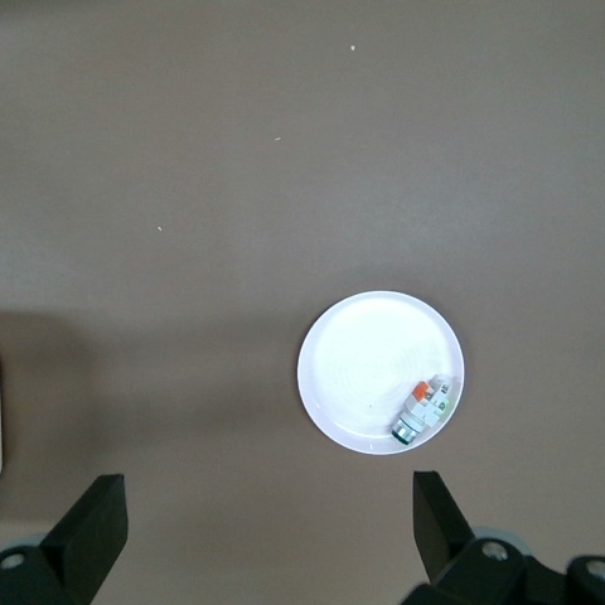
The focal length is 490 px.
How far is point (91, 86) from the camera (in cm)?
54.9
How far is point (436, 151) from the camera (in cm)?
54.2
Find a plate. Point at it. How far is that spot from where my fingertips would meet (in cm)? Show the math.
Where the fingertips would meet: pixel (269, 482), depth: about 16.4 cm
Plate: pixel (378, 343), depth: about 55.6 cm
Forward = object depth - fingertip depth = 55.6 - 16.4 = 39.2 cm
Right of the fingertips: about 9.9 cm
Down from the fingertips: about -1.5 cm
Straight-line distance = sqrt(forward^2 + right^2 + down^2) = sqrt(39.2^2 + 9.9^2 + (-1.5)^2) = 40.5 cm
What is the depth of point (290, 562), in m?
0.580
